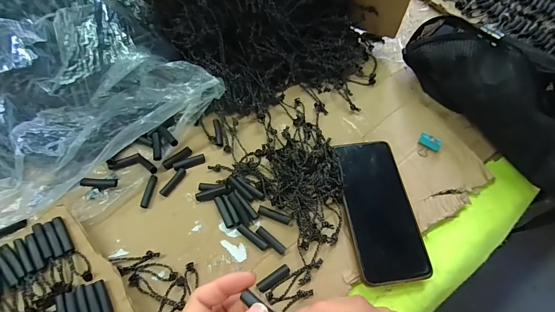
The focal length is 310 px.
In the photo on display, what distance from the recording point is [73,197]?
34.1 centimetres

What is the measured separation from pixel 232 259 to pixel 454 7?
1.767 ft

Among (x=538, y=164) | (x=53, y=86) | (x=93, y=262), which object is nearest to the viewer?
(x=93, y=262)

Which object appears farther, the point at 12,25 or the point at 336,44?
the point at 336,44

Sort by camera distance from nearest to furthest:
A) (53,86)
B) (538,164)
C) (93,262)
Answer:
(93,262) → (53,86) → (538,164)

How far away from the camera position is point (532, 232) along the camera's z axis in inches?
44.50

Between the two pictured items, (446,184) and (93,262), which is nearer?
(93,262)

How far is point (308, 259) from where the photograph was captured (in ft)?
1.07

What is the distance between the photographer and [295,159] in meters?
0.36

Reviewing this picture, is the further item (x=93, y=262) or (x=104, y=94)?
(x=104, y=94)

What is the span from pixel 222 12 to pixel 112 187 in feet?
0.82

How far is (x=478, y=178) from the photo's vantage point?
37.5 centimetres

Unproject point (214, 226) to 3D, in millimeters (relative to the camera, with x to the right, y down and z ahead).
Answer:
(-69, 78, 337)

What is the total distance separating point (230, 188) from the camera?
345 millimetres

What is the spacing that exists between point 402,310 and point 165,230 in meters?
0.26

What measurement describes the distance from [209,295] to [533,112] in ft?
1.28

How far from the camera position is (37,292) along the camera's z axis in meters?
0.28

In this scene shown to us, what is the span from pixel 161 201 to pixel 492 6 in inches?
23.94

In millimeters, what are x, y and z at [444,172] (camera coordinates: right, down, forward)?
(206, 21, 379)

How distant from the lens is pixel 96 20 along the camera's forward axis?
12.91 inches

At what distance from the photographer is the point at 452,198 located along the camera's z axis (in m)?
0.36

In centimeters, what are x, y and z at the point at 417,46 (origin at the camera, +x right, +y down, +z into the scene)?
(18.7, -14.6, 41.0)

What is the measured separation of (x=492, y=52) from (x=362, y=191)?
0.732 ft
